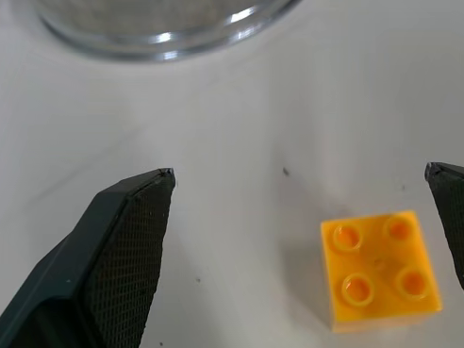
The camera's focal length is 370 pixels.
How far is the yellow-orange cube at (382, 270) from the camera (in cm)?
11.7
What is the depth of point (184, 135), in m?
0.20
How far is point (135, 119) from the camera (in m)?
0.21
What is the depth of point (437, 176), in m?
0.10
